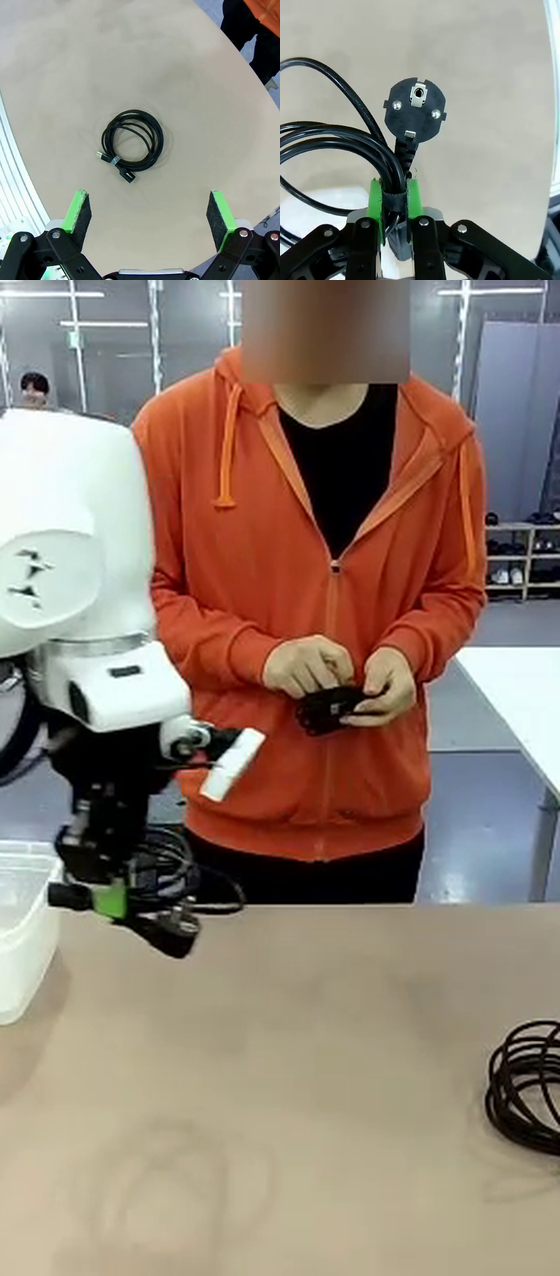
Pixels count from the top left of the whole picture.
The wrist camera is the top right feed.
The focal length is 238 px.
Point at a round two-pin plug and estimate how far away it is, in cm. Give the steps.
Location: (414, 108)
Endpoints: (400, 140), (429, 81)
Span in the image = √((429 − 400)² + (140 − 81)²) = 66 px
Actual span ≈ 3.7 cm
Distance from the camera = focal length × actual span / span in the image = 238 × 3.7 / 66 = 13.3 cm
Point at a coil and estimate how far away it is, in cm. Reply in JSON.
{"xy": [327, 143], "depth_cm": 13.7}
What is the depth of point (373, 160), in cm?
13.9
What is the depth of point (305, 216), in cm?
43.4
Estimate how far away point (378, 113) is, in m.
0.36
